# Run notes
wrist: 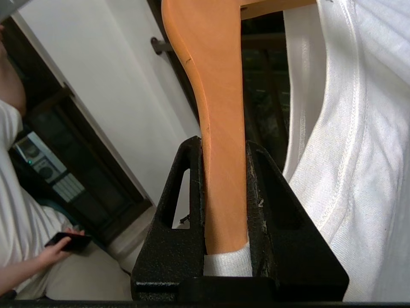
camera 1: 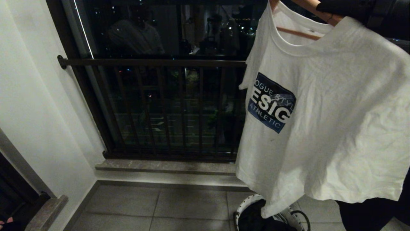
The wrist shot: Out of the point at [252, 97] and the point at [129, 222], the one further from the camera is the point at [129, 222].
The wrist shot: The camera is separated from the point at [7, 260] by 0.8 m.
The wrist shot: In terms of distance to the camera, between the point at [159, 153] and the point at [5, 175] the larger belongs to the point at [159, 153].
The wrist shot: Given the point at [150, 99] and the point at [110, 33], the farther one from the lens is the point at [150, 99].
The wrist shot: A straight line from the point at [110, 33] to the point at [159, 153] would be 0.6 m long.
